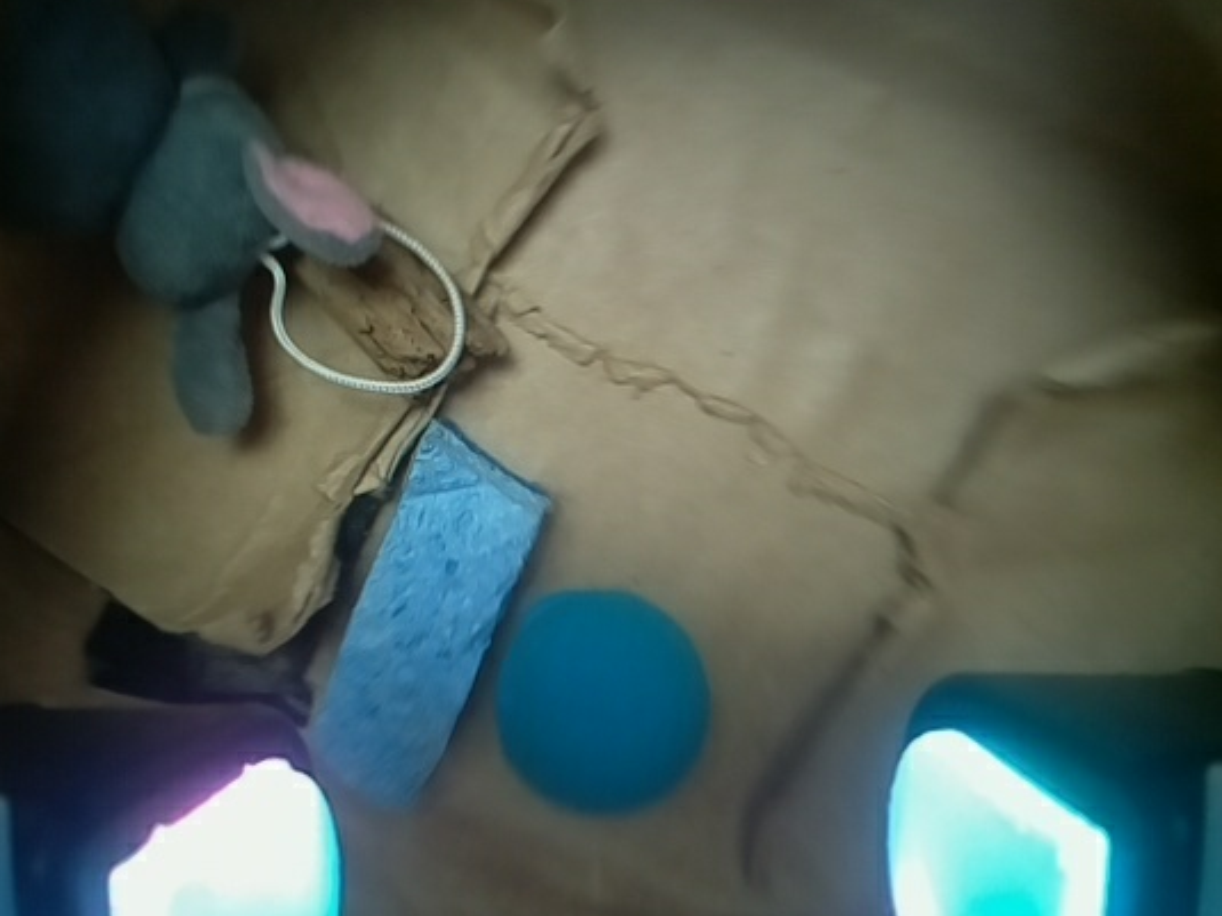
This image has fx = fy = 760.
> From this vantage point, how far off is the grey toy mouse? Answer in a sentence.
The grey toy mouse is at a depth of 12.2 cm.
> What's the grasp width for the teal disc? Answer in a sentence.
A grasp on the teal disc requires a jaw opening of about 4.6 cm.
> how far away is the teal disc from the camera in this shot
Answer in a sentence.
Measured from the camera, the teal disc is 16.1 cm away.
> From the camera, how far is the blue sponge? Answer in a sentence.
The photo places the blue sponge at a depth of 14.0 cm.
